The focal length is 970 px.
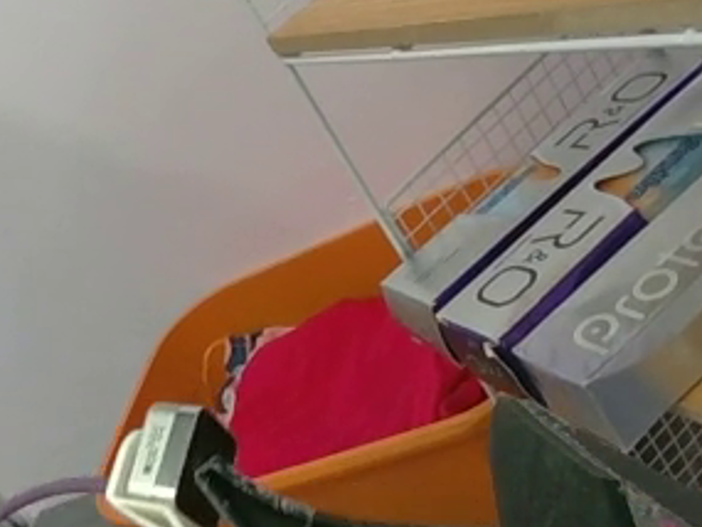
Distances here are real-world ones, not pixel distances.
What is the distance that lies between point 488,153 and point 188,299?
31.0 cm

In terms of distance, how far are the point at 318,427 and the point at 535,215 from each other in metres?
0.338

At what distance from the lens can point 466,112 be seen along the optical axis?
2.482 feet

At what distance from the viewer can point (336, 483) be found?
1.984 feet

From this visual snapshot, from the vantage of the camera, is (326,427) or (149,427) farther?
(326,427)

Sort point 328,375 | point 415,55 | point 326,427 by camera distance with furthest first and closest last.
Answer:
point 328,375 → point 326,427 → point 415,55

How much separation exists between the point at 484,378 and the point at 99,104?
483mm

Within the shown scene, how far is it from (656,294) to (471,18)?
0.124 meters

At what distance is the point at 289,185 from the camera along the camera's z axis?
0.812 m

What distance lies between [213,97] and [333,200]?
0.133m

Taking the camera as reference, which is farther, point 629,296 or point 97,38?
point 97,38

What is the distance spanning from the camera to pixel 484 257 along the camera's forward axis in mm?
445

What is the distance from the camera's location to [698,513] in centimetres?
10.0

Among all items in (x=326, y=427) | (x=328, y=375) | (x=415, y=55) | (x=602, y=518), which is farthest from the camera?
(x=328, y=375)

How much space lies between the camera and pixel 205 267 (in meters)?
0.871

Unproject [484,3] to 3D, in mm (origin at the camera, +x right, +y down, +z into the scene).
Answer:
(41, -83, 316)

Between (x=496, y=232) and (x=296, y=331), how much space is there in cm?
40.2

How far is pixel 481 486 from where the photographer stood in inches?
23.37

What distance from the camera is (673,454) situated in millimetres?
620

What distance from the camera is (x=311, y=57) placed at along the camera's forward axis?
0.413 metres

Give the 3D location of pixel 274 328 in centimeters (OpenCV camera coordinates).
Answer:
(-7.1, 6.0, 87.3)

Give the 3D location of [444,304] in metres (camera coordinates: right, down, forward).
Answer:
(0.040, 0.018, 0.434)

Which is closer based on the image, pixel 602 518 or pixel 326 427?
pixel 602 518
